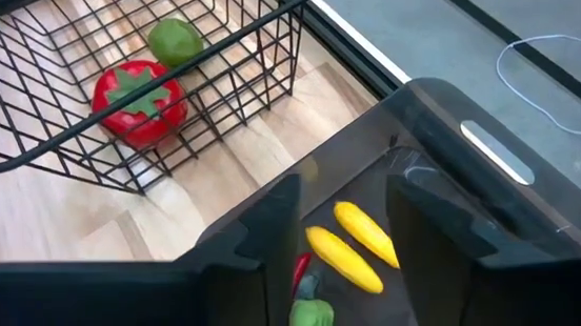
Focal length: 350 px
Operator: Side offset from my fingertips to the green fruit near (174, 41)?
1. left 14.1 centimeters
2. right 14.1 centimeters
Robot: 1. left 14.1 centimeters
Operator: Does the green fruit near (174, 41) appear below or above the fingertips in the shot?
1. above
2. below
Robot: 1. above
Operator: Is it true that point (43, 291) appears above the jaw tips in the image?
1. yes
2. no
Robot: 2. no
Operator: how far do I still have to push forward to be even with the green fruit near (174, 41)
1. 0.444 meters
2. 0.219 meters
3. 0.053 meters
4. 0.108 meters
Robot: 2. 0.219 meters
